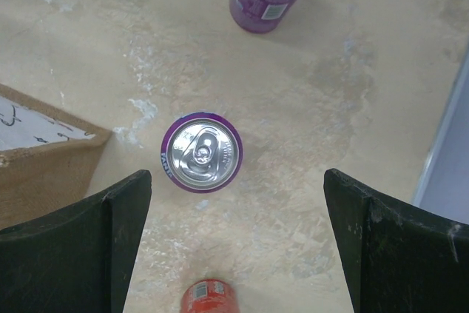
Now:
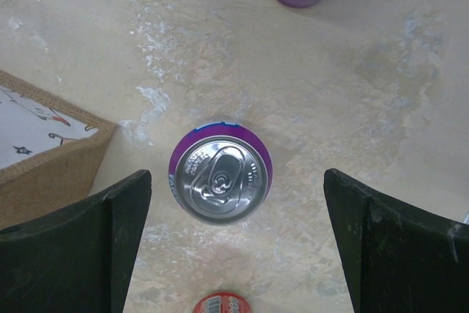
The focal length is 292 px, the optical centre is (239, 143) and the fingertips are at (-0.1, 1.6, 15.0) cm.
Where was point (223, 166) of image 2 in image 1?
[204, 142]
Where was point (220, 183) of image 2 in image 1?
[201, 155]
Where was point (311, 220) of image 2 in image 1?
[283, 209]
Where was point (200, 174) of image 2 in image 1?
[186, 150]
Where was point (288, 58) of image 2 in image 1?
[254, 73]
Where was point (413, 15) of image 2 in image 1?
[348, 37]
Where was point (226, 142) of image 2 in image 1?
[206, 124]
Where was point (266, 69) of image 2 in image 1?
[236, 82]
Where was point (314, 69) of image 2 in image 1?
[275, 81]
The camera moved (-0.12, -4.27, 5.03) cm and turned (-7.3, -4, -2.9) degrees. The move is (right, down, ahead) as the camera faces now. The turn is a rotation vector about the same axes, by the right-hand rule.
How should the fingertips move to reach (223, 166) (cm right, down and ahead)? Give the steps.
In image 1: (204, 142)
Lens distortion: small
Without the rotation = (204, 142) rotated by (7.3, 4, 2.9) degrees = (225, 103)
Disparity in y = 103 − 166 = -63 px
Pixels from centre = 103 − 143 = -40 px
Depth = (focal length × move down − pixels from centre × move ahead) ÷ disparity = (292 × (-4.27) − (-40) × 5.03) ÷ (-63) = (-1246.84 − (-201.2)) ÷ (-63) = -1045.64 ÷ (-63) = 16.6 cm
Right of the camera = (x − centre x) × depth ÷ focal length = (223 − 239) × 16.6 ÷ 292 = -0.9 cm
Down from the camera = (y − centre y) × depth ÷ focal length = (166 − 143) × 16.6 ÷ 292 = 1.3 cm
From the fingertips = (right, down, depth) − fingertips = (-0.9, 1.3, 16.6) − (-0.1, 1.6, 15.0) = (-0.8, -0.3, 1.6) cm
Between the fingers? maybe
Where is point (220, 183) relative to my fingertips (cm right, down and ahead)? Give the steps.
In image 1: (201, 155)
Lens distortion: small
Without the rotation = (201, 155) rotated by (7.3, 4, 2.9) degrees = (222, 116)
Disparity in y = 116 − 183 = -67 px
Pixels from centre = 116 − 143 = -27 px
Depth = (focal length × move down − pixels from centre × move ahead) ÷ disparity = (292 × (-4.27) − (-27) × 5.03) ÷ (-67) = (-1246.84 − (-135.81)) ÷ (-67) = -1111.03 ÷ (-67) = 16.6 cm
Right of the camera = (x − centre x) × depth ÷ focal length = (220 − 239) × 16.6 ÷ 292 = -1.1 cm
Down from the camera = (y − centre y) × depth ÷ focal length = (183 − 143) × 16.6 ÷ 292 = 2.3 cm
From the fingertips = (right, down, depth) − fingertips = (-1.1, 2.3, 16.6) − (-0.1, 1.6, 15.0) = (-1.0, 0.7, 1.6) cm
Between the fingers? maybe
